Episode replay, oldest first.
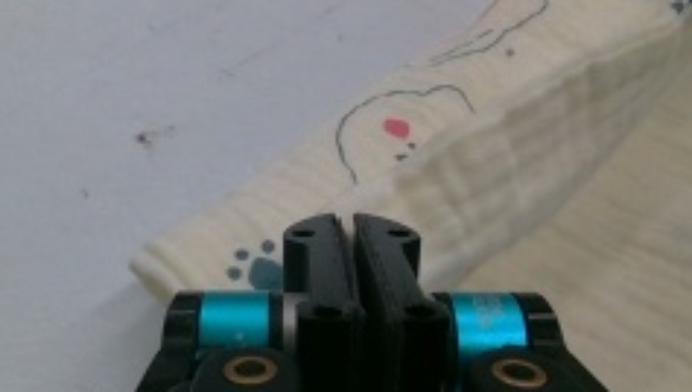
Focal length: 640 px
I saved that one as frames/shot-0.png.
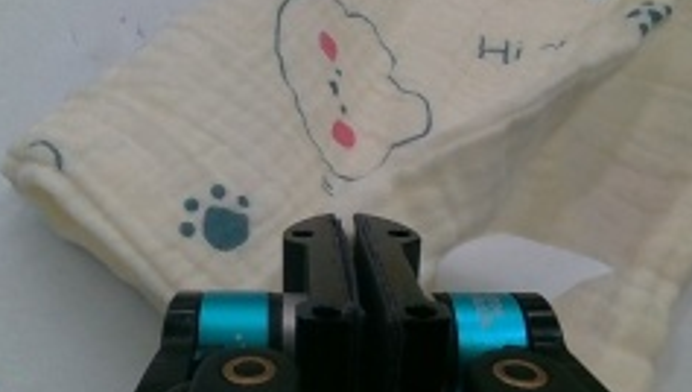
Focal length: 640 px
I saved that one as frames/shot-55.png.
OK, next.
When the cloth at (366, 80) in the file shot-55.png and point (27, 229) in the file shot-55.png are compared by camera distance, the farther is the cloth at (366, 80) in the file shot-55.png.
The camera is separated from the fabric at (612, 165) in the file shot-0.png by 22cm.
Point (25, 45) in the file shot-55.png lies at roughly 19cm from the camera.
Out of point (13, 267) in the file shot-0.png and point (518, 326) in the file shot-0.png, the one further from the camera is point (13, 267) in the file shot-0.png.
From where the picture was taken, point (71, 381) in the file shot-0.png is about 15cm away.
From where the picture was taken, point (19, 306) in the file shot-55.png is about 14cm away.
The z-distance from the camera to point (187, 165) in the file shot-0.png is 20cm.
